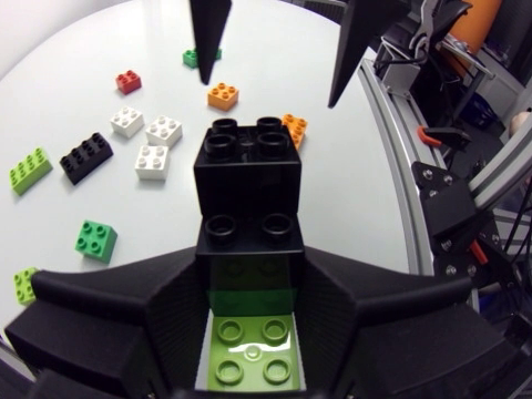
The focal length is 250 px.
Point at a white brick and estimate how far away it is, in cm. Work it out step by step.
Location: (152, 163)
Endpoints: (152, 146), (152, 180)
Span in the image = 180 - 146 = 34 px
Physical span ≈ 3.6 cm
Depth = focal length · physical span / span in the image = 250 · 3.6 / 34 = 26.5 cm
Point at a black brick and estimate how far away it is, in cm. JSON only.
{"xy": [247, 166], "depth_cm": 7.9}
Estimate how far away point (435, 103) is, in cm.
140.9
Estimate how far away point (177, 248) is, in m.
0.217
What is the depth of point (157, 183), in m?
0.254
